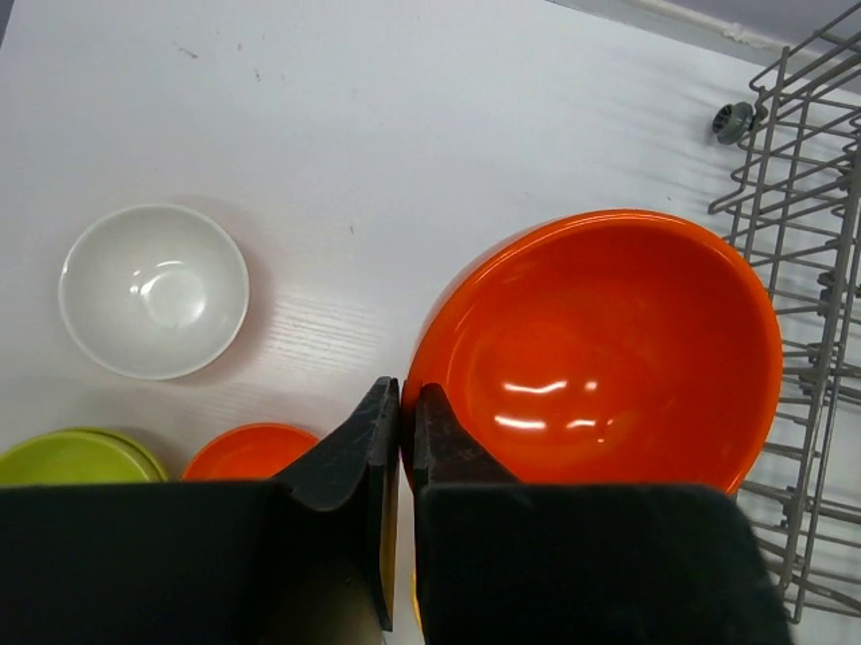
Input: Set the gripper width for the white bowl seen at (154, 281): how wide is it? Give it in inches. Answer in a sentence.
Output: The width of the white bowl seen at (154, 281) is 4.6 inches.
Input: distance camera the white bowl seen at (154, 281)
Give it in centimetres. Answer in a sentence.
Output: Looking through the camera, the white bowl seen at (154, 281) is about 37.9 centimetres away.
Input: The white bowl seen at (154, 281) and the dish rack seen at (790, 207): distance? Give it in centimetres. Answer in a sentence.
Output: Taking depth into account, the white bowl seen at (154, 281) and the dish rack seen at (790, 207) are 51.9 centimetres apart.
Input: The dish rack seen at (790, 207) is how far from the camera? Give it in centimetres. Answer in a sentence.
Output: The dish rack seen at (790, 207) has a depth from the camera of 44.8 centimetres.
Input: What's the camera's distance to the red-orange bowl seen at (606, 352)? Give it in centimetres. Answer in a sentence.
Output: The estimated depth of the red-orange bowl seen at (606, 352) from the camera is 17.5 centimetres.
